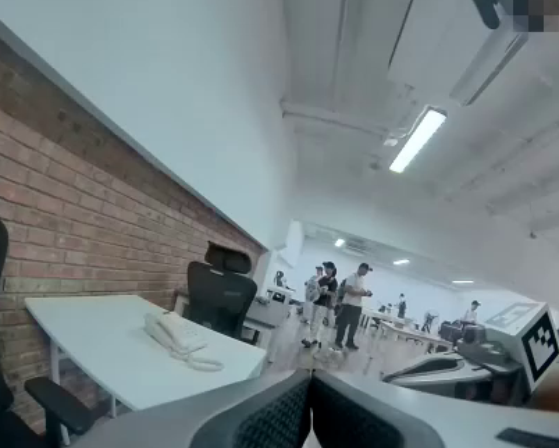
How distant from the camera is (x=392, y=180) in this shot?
3.59 meters

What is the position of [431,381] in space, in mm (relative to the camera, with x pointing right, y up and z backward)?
(135, -137, -124)

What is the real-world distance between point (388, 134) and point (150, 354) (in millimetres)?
2626

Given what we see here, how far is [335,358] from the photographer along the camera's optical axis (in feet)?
9.60

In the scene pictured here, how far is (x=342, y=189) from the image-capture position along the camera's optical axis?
12.242 ft

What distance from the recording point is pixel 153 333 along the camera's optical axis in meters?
0.63

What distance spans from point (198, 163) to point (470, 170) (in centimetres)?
364.5

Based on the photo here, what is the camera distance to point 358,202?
3653 millimetres

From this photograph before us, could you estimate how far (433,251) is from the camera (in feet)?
10.79

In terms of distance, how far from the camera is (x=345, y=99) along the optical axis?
2.26 metres

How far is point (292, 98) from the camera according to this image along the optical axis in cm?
249.1

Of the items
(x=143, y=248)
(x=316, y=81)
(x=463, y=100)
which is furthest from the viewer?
(x=316, y=81)

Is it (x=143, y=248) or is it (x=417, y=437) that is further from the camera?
(x=143, y=248)

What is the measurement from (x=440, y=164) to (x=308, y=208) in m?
2.33

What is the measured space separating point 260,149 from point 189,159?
1081mm

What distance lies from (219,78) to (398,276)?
475.0 cm

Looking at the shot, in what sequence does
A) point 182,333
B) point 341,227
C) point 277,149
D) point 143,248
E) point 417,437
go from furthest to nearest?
point 341,227 → point 277,149 → point 143,248 → point 182,333 → point 417,437

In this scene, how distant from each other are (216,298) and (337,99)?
2437mm

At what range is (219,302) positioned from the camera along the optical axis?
1.33 metres

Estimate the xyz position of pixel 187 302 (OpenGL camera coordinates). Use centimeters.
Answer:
(-71.2, -56.8, -146.7)

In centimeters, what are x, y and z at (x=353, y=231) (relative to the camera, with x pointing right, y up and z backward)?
(131.5, -11.2, -358.8)

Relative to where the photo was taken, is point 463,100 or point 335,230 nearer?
point 463,100
